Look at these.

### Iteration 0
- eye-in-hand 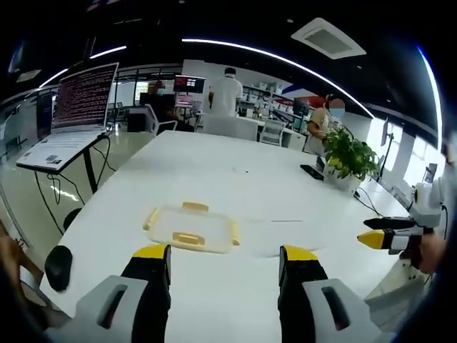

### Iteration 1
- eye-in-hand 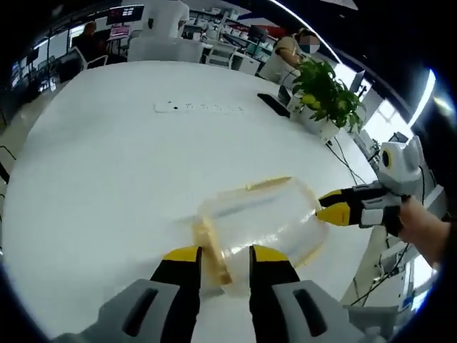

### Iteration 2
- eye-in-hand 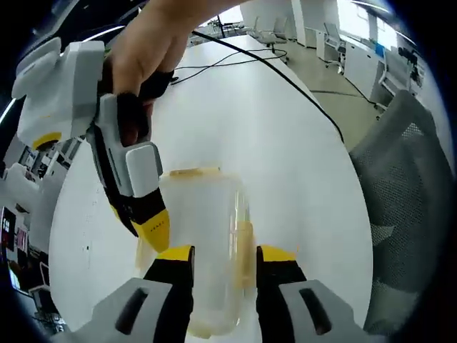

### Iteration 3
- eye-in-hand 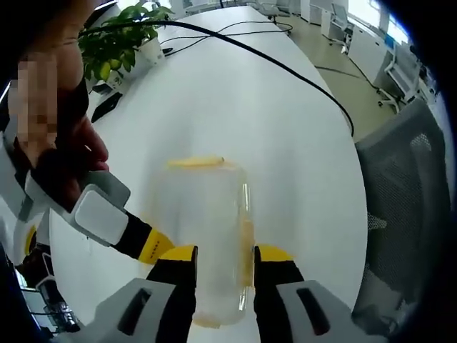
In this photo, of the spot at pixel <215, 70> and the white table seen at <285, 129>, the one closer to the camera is the white table seen at <285, 129>.
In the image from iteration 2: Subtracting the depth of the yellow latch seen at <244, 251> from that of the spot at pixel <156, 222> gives -7 cm.
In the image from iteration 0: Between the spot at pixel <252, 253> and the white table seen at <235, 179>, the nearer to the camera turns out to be the spot at pixel <252, 253>.
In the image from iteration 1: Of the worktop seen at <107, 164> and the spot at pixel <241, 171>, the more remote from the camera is the spot at pixel <241, 171>.
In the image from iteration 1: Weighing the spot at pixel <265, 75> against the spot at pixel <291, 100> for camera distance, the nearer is the spot at pixel <291, 100>.
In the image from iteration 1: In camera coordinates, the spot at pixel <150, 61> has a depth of 55 cm.
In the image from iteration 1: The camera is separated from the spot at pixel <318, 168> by 41 cm.
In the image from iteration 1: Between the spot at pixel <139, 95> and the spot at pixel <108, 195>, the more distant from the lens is the spot at pixel <139, 95>.
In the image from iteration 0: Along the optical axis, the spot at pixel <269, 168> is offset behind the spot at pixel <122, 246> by 49 cm.
